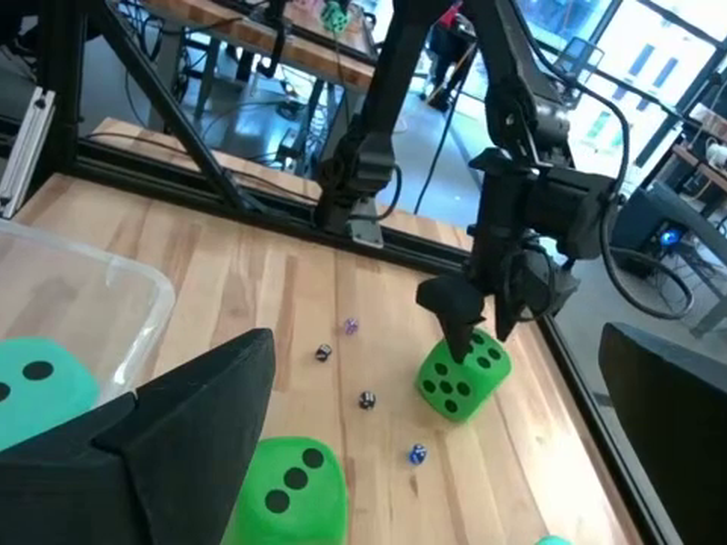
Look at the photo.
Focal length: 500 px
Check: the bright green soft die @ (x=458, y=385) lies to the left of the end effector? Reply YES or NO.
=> NO
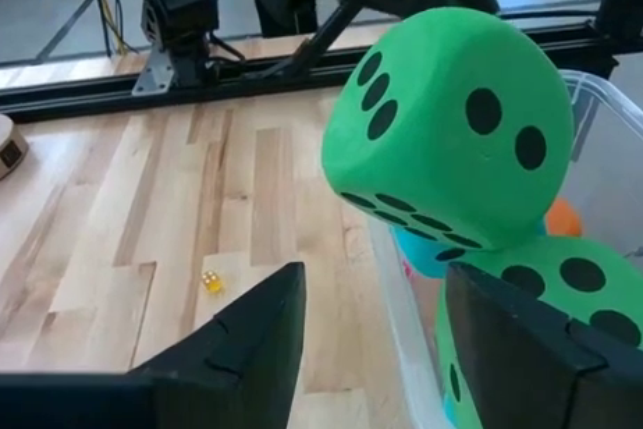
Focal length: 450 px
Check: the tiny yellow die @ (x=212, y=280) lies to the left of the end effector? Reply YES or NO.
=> YES
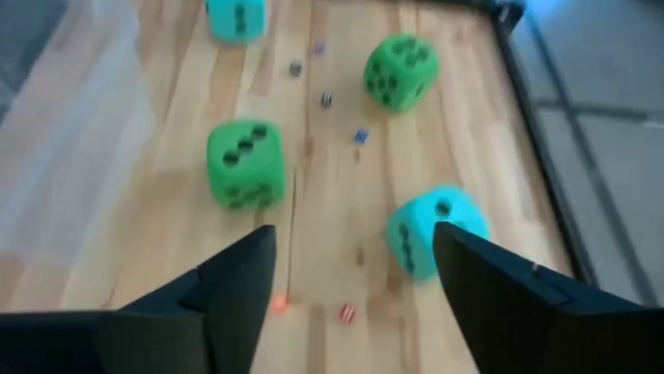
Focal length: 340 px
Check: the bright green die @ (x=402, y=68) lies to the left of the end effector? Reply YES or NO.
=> NO
